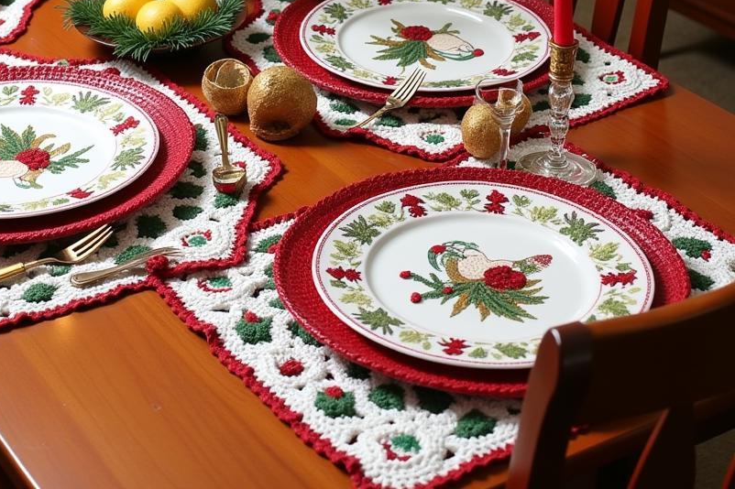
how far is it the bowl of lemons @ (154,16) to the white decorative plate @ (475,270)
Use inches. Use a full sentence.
The real-world distance between the bowl of lemons @ (154,16) and the white decorative plate @ (475,270) is approximately 19.8 inches.
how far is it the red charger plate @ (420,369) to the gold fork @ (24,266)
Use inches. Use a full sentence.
The real-world distance between the red charger plate @ (420,369) and the gold fork @ (24,266) is approximately 14.4 inches.
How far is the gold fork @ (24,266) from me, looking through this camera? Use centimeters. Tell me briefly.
The gold fork @ (24,266) is at a depth of 165.9 centimeters.
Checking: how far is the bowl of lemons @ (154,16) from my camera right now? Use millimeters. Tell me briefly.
The bowl of lemons @ (154,16) sits 1974 millimeters from the camera.
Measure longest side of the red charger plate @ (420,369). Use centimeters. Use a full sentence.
The maximum extent of the red charger plate @ (420,369) is roughly 33.8 centimeters.
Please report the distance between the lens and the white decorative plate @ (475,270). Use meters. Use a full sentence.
The distance between the lens and the white decorative plate @ (475,270) is 1.631 meters.
